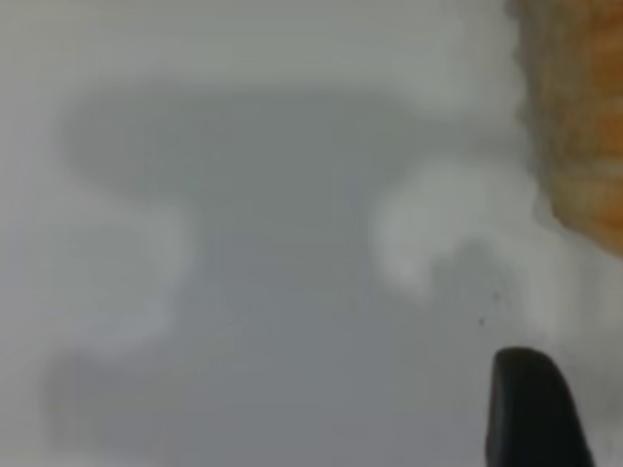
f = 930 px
### Depth estimate for the spot at x=295, y=328, please.
9.9 in

### Tell me if the spot at x=121, y=171 is beyond 5 in from the camera.
yes

### For the log: distance between the spot at x=585, y=290 and the spot at x=173, y=246?
4.5 in

### Need depth of the spot at x=173, y=246 from the camera.
9.8 in

